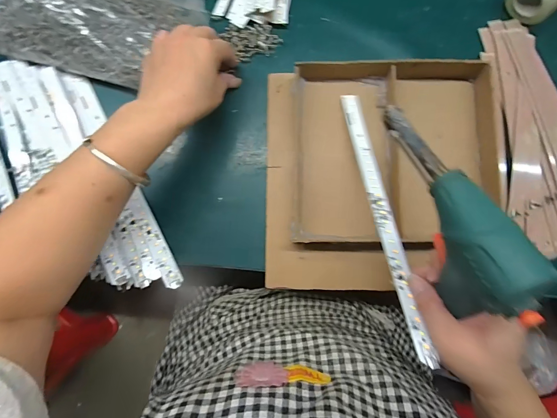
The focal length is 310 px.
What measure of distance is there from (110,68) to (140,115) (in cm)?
12.9

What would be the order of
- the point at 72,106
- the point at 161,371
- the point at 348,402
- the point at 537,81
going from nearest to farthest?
the point at 348,402
the point at 537,81
the point at 72,106
the point at 161,371

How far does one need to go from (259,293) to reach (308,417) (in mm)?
237

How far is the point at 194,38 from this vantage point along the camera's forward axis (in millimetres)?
292

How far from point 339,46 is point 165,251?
1.063 feet

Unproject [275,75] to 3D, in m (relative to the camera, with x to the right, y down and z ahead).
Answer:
(-0.003, -0.168, 0.377)

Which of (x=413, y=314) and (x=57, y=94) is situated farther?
(x=57, y=94)

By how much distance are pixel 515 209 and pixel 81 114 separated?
518 millimetres

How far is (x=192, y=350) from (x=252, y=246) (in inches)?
6.17

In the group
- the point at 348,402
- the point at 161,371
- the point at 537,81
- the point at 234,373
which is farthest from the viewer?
the point at 161,371

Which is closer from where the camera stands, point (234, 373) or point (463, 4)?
point (234, 373)

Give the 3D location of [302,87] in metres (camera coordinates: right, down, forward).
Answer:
(0.030, -0.150, 0.368)

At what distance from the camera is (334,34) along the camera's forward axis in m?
0.375

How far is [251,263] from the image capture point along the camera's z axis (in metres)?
0.364

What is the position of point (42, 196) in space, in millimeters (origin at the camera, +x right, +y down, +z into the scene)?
(-184, -11, 259)

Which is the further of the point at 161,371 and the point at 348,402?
the point at 161,371

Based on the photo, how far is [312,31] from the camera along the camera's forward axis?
14.90 inches

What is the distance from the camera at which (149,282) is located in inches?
13.92

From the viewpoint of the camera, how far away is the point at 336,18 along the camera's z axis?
1.232 feet

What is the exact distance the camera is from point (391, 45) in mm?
367

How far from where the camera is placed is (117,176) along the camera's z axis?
0.278 meters

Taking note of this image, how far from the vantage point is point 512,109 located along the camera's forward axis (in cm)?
33.5

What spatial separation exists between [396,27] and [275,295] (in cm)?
38.1
